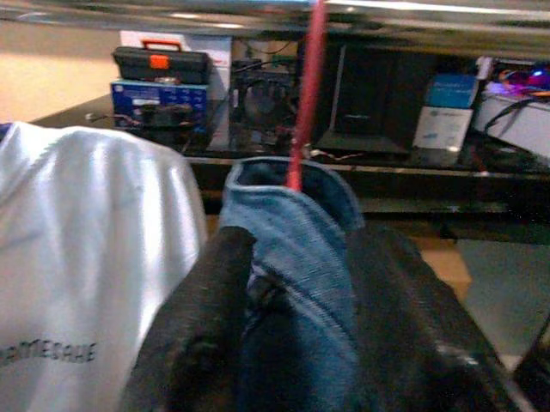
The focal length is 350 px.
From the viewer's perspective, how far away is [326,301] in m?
0.110

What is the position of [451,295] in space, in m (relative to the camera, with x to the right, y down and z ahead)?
(0.034, 0.018, 0.067)

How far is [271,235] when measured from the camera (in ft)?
0.403

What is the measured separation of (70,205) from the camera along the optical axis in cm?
27.4

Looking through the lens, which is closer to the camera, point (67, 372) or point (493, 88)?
point (67, 372)

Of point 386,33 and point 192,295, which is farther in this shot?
point 386,33

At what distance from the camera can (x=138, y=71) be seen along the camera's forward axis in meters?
1.027

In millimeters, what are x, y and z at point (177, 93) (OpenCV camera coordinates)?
(-274, -308, 975)

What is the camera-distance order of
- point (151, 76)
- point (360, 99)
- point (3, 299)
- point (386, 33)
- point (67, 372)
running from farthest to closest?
point (151, 76)
point (360, 99)
point (67, 372)
point (3, 299)
point (386, 33)

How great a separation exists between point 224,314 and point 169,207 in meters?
0.277

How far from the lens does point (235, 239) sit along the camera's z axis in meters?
0.089

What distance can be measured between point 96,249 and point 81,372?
0.124 metres

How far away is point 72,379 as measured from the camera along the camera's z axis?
1.048ft

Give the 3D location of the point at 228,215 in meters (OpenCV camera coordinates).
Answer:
(-0.020, 0.006, 0.146)

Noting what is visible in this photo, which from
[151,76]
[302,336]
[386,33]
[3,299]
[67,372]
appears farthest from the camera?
[151,76]

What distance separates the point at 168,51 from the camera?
1057 millimetres

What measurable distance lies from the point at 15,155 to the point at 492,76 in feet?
3.617

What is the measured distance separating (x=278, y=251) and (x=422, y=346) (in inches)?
2.56

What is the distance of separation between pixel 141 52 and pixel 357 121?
72.6 centimetres

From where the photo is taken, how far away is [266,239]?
0.123m

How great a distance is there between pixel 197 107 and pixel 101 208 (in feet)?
2.474

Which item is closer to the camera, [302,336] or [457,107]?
[302,336]

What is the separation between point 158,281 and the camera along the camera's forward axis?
33.2 cm
